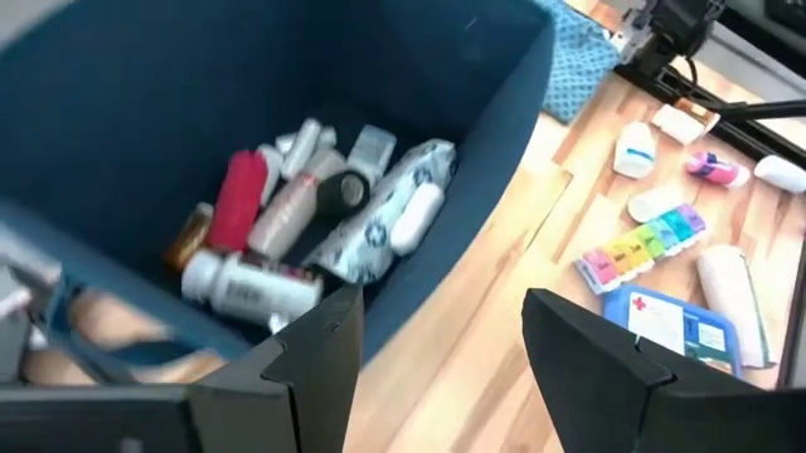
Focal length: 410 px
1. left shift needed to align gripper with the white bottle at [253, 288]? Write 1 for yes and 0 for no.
1
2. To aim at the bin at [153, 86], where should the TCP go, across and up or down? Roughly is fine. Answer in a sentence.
Move the gripper 21cm to the left and 5cm up.
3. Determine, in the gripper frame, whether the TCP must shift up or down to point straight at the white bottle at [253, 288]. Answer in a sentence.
In the gripper frame, the vertical direction toward the white bottle at [253, 288] is down.
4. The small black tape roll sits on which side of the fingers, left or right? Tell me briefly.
Left, as far as I can tell.
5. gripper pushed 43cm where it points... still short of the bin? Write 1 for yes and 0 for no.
0
